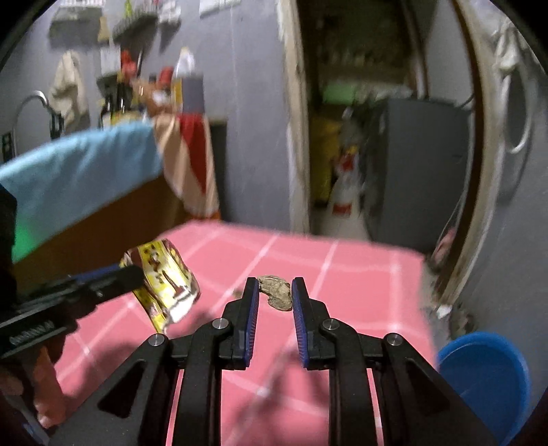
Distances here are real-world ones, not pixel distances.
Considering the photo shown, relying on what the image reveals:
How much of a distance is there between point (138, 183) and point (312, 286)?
0.378m

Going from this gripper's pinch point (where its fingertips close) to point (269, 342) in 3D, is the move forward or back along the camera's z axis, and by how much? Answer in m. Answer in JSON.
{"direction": "forward", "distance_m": 0.071}

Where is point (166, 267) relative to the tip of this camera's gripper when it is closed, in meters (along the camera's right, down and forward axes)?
(-0.090, -0.003, 0.032)

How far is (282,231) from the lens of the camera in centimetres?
77.5

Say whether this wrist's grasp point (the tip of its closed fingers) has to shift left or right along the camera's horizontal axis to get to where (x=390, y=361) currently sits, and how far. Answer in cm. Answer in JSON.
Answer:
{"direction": "right", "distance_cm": 4.0}

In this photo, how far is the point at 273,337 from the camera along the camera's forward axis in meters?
0.206

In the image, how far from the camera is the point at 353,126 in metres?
1.341

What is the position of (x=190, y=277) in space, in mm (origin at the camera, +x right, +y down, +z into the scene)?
(-70, 42, 170)

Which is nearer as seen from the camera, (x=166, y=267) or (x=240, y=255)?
(x=166, y=267)

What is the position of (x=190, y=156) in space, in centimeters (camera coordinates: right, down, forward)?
(-20.6, -18.2, 48.8)

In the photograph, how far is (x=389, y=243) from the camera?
1030 millimetres

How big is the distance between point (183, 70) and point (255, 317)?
2.217 ft

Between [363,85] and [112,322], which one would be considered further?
[363,85]

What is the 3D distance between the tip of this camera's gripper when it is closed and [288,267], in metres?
0.189

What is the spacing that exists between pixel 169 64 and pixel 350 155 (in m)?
1.293

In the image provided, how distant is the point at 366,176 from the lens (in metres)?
1.353

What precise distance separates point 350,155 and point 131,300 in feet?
5.054

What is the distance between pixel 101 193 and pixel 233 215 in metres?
0.548

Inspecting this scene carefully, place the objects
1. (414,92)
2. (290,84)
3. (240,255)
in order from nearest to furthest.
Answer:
(240,255), (290,84), (414,92)

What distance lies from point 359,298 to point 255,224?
59.4 centimetres

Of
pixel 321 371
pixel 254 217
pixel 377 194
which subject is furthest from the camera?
pixel 377 194

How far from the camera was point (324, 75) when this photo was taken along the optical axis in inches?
55.75

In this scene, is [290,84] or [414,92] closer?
[290,84]

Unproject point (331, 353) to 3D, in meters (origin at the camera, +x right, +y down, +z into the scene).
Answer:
(0.022, 0.045, 0.065)

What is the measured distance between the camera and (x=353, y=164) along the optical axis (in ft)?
4.630

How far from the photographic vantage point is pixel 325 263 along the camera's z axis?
0.315m

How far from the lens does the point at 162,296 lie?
5.71 inches
